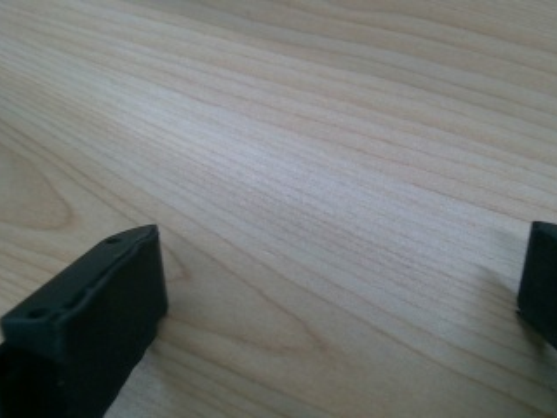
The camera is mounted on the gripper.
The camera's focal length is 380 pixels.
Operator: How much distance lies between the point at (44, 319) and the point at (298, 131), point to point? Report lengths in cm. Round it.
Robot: From the point at (44, 319) to the point at (298, 131) it is 9 centimeters.
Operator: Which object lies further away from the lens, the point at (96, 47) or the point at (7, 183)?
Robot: Comparing the point at (7, 183) and the point at (96, 47), the more distant object is the point at (96, 47).
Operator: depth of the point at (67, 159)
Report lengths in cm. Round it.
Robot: Measured from the camera, the point at (67, 159) is 13 centimeters away.
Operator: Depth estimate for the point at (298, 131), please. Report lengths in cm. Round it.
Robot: The distance between the lens and the point at (298, 131) is 13 centimeters.
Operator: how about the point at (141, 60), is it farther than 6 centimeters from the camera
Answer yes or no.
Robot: Yes.
